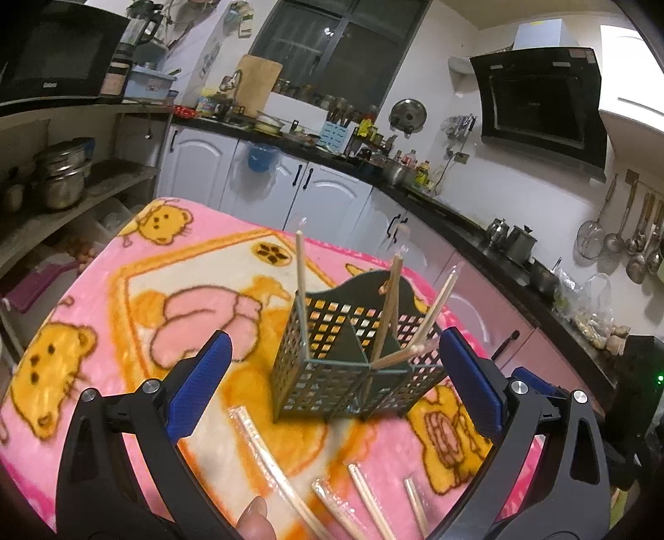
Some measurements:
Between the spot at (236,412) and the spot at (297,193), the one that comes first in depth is the spot at (236,412).
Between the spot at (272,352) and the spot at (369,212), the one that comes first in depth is the spot at (272,352).
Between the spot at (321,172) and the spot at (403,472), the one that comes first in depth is the spot at (403,472).
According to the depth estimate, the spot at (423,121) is 1.73 m from the camera.
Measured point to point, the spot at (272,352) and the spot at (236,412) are 0.10 m apart.
